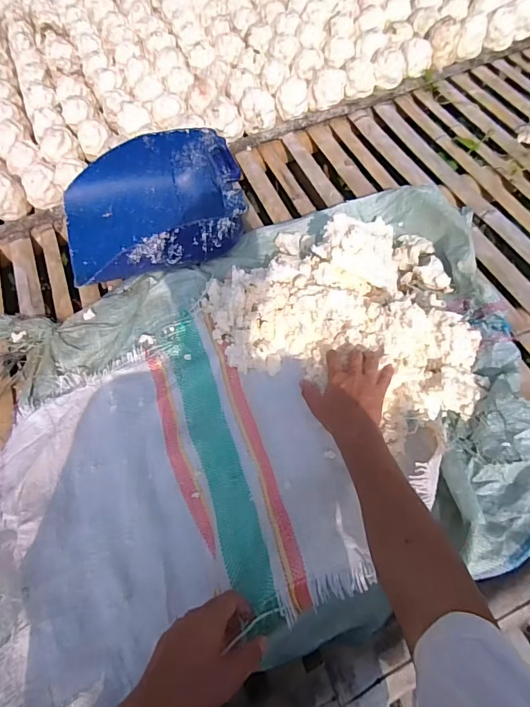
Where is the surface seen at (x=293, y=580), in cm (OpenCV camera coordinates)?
(3.3, 26.7, 51.6)

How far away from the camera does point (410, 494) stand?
468 millimetres

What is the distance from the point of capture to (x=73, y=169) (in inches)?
33.96

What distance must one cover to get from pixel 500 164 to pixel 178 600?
3.302 feet

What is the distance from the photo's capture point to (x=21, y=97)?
0.989m

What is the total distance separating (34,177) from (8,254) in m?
0.167

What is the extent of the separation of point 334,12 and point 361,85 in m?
0.249

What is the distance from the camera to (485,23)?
1.008 m

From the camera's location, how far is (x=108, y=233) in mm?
820

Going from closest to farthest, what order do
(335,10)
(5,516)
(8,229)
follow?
(5,516)
(8,229)
(335,10)

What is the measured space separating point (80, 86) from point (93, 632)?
43.49 inches

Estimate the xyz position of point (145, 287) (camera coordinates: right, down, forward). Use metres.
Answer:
(-0.226, -0.127, 0.780)

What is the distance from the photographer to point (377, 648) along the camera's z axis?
0.483m

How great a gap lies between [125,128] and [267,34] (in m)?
0.458

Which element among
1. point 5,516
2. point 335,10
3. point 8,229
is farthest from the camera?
point 335,10

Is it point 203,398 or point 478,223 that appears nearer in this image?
point 203,398

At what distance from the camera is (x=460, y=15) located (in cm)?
101.5

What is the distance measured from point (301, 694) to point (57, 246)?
85.1cm

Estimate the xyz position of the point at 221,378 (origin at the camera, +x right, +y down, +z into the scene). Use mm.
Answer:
(-72, 40, 693)

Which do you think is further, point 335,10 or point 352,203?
point 335,10

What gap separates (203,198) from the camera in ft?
2.929

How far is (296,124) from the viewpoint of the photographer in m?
0.972
